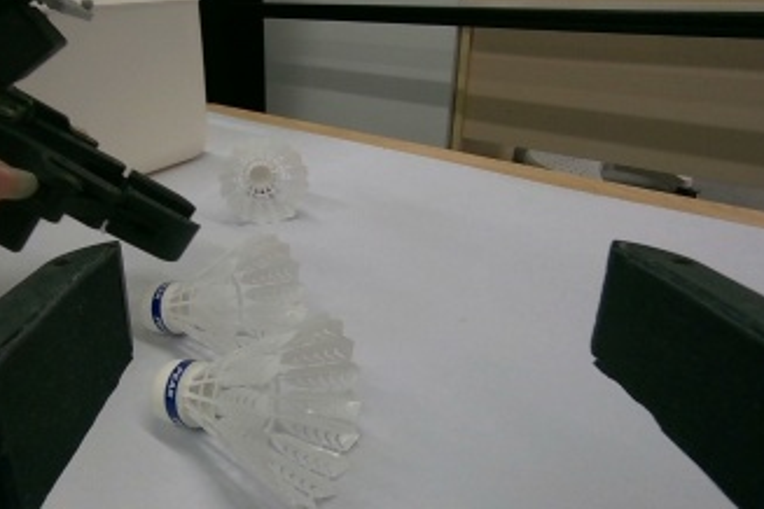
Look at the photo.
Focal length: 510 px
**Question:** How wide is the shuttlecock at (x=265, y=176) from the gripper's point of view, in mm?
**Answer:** 64 millimetres

